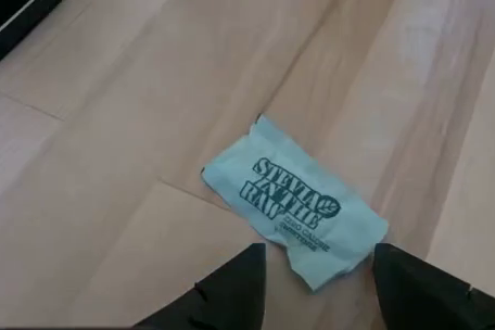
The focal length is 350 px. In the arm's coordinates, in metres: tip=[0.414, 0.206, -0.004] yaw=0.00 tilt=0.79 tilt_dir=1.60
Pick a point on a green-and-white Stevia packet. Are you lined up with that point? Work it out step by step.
Green-and-white Stevia packet: pixel (294, 217)
Where the gripper would land if it went straight down: (318, 255)
Offset right in the picture: about -0.007 m
Offset up in the picture: about 0.013 m
Picture right, in the arm's axes = (cos(yaw), sin(yaw)) = (cos(0.00), sin(0.00)) = (1.000, 0.000)
Picture up, in the arm's axes = (-sin(yaw), cos(yaw)) = (0.000, 1.000)
Move = offset right * picture right + offset up * picture up = -0.007 * (1.000, 0.000) + 0.013 * (0.000, 1.000) = (-0.007, 0.013) m
Goal = tip + move = (0.414, 0.206) + (-0.007, 0.013) = (0.407, 0.219) m
Length of the move = sqrt((-0.007)^2 + 0.013^2) = 0.015 m
Lined up (within 0.02 m)? 0.015 < 0.02, so yes
